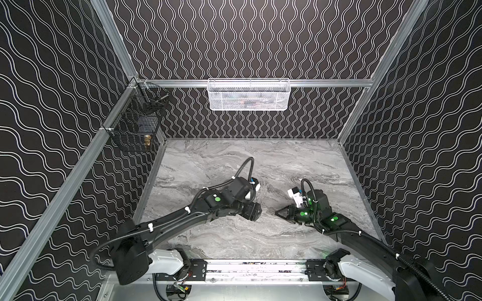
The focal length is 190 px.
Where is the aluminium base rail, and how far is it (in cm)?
(218, 271), 76.9 cm
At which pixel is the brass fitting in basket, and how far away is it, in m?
(147, 137), 0.824 m
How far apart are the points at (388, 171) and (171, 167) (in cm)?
109.5
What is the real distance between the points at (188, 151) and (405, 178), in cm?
107.9
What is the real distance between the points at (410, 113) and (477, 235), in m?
0.45
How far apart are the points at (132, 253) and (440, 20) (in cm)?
115.2
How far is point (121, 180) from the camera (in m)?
0.85
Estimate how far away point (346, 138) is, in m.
1.22
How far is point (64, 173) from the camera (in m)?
0.57
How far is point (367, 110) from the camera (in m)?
1.01
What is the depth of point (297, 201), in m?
0.76
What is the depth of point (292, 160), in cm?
112.1
